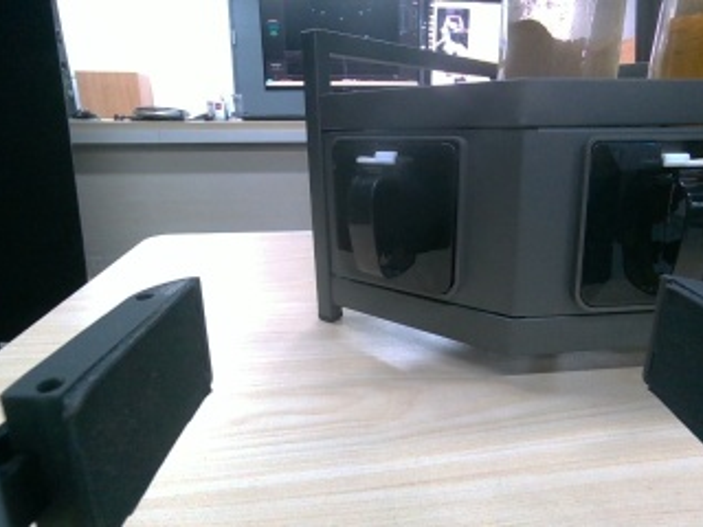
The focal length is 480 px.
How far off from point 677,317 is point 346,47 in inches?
11.47

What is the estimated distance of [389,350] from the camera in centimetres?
32.0

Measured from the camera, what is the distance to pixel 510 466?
0.208m

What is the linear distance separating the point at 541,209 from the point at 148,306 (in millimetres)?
210

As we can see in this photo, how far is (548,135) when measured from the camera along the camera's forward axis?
232 mm

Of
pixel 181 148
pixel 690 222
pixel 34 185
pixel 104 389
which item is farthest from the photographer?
pixel 181 148

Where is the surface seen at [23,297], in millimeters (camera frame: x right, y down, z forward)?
(-875, 91, 1323)

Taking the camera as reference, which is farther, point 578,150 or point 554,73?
point 554,73

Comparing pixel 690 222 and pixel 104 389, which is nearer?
pixel 104 389

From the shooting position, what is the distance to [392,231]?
0.273 meters

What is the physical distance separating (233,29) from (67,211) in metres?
0.957

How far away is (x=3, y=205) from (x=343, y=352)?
1305 mm

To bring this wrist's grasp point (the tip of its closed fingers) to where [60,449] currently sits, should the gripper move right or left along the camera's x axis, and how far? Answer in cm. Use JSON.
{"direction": "left", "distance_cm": 5.1}

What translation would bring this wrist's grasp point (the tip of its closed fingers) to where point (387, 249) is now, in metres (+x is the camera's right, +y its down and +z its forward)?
(0.005, -0.016, 0.163)

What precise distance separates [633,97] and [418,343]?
19.4 centimetres

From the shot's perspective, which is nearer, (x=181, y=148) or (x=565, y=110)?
(x=565, y=110)

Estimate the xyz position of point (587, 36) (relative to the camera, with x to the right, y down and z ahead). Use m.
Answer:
(0.140, -0.135, 0.274)

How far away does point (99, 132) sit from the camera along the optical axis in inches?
59.39

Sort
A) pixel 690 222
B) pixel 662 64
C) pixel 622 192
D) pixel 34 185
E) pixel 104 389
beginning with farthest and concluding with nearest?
1. pixel 34 185
2. pixel 662 64
3. pixel 622 192
4. pixel 690 222
5. pixel 104 389

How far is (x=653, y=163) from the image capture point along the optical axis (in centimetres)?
23.1

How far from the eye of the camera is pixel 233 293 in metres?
0.434

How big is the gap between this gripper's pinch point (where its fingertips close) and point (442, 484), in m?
0.123

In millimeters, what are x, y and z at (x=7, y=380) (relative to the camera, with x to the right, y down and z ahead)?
(-202, 69, 293)

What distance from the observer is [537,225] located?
243 millimetres

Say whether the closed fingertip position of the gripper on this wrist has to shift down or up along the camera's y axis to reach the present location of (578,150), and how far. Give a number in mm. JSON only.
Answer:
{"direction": "up", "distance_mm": 65}

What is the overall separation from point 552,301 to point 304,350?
0.528 feet

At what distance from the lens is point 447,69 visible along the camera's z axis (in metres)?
0.392
